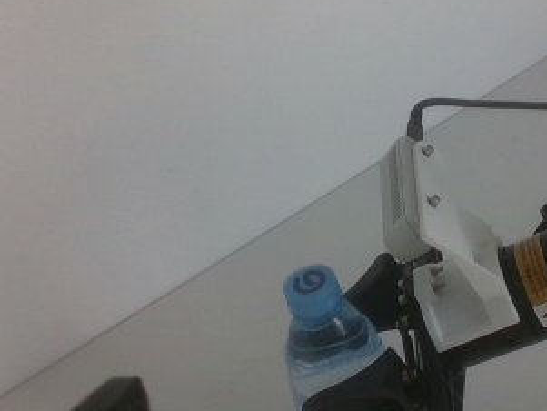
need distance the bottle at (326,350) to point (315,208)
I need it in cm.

35.2

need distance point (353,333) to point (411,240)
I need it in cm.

8.4

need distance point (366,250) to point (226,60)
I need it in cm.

20.4

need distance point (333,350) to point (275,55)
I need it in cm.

32.7

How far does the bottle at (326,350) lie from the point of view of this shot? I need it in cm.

46.0

